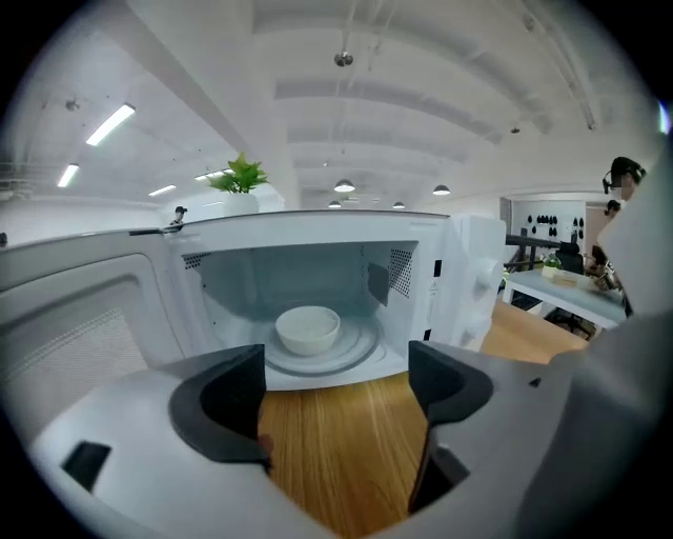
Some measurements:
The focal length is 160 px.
Query: What's the camera's distance to point x=268, y=219? Reply in plain English.
Result: It's 0.147 meters away.
Query: What is the depth value of point x=354, y=223? Reply in plain English.
Result: It's about 0.162 meters away.
Query: Point to the round turntable.
Result: x=363, y=352
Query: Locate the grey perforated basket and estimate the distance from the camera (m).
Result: I'd need a view that shows the grey perforated basket, and this one doesn't.
Query: Give a pixel on a white bowl, and its distance along the optical axis in m.
Result: x=307, y=328, 0.233 meters
